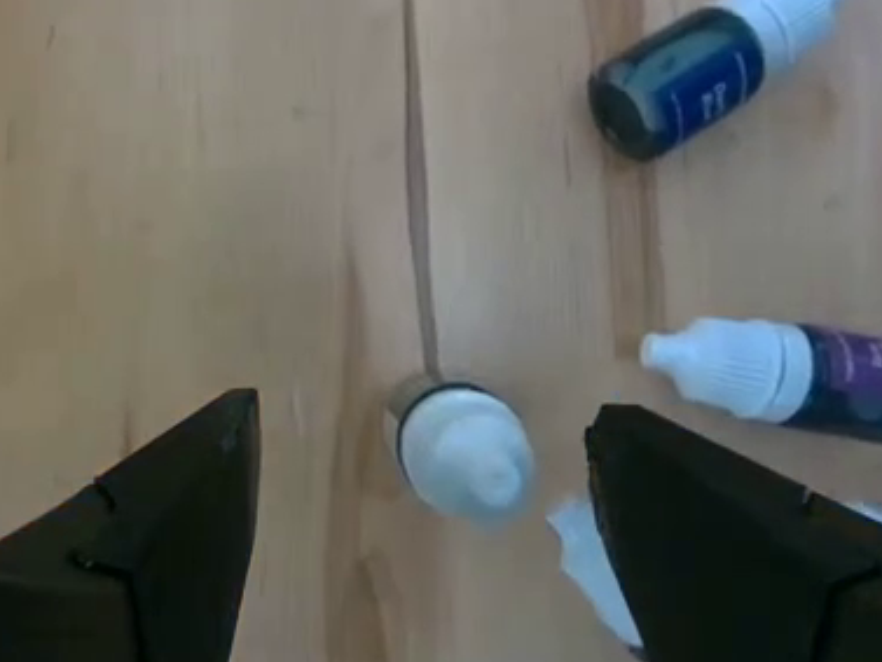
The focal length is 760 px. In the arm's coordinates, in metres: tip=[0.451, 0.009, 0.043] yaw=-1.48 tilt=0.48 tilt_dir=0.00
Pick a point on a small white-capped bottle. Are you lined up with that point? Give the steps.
Small white-capped bottle: at (455, 431)
Where the gripper would land: (434, 426)
Offset right in the image ≈ 0.001 m
Offset up in the image ≈ 0.000 m
Image right, in the arm's axes = (cos(yaw), sin(yaw)) = (cos(-1.48), sin(-1.48)) = (0.091, -0.996)
Image up, in the arm's axes = (-sin(yaw), cos(yaw)) = (0.996, 0.091)
Move = offset right * image right + offset up * image up = 0.001 * (0.091, -0.996) + 0.000 * (0.996, 0.091) = (0.000, -0.001) m
New position = tip + move = (0.451, 0.009) + (0.000, -0.001) = (0.451, 0.008) m
Length of the move = sqrt(0.000^2 + (-0.001)^2) = 0.001 m
Lined up (within 0.02 m)? 0.001 < 0.02, so yes
